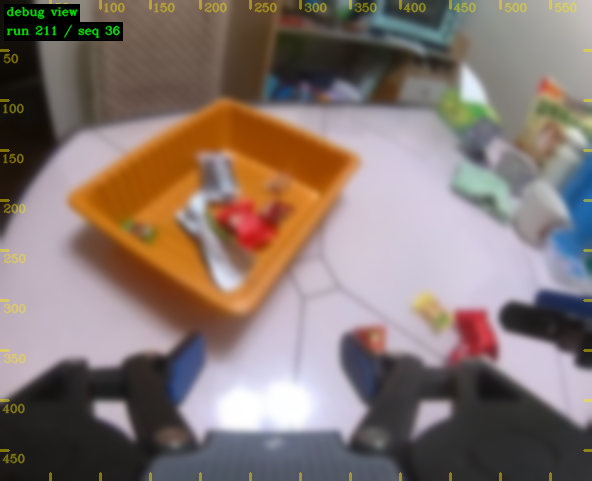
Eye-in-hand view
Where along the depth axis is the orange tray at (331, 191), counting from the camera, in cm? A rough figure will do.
36 cm
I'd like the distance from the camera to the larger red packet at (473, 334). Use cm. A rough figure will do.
33 cm
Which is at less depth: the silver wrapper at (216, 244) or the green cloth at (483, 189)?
the silver wrapper
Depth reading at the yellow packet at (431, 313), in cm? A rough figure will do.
35 cm
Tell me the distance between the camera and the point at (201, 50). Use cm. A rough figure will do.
97 cm
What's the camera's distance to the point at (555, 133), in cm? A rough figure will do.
59 cm
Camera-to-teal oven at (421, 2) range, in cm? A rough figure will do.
106 cm
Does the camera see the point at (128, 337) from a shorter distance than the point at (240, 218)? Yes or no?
yes
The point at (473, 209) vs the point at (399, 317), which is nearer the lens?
the point at (399, 317)
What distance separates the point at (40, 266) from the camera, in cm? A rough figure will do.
29 cm
